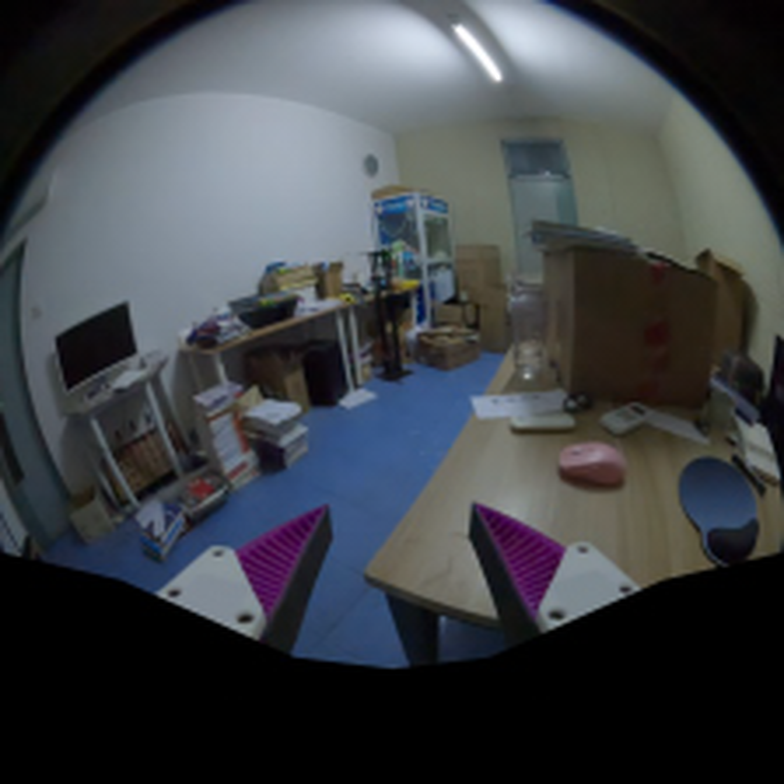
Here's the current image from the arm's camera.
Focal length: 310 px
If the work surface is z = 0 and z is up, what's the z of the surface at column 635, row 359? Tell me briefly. It's 99 millimetres up.
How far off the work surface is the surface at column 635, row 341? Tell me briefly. It's 138 millimetres up.
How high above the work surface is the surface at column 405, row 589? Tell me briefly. Its height is 0 millimetres.
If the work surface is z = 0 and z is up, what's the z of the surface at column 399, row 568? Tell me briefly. It's 0 millimetres up.
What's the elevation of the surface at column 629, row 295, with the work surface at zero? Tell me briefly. It's 230 millimetres up.
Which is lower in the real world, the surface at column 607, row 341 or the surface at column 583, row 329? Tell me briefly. It's the surface at column 607, row 341.
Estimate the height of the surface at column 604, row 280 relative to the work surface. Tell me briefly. Its height is 253 millimetres.
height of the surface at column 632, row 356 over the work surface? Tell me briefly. It's 104 millimetres up.
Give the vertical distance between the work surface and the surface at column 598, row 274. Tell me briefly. Its height is 264 millimetres.
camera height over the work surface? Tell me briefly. The camera is at 282 millimetres.
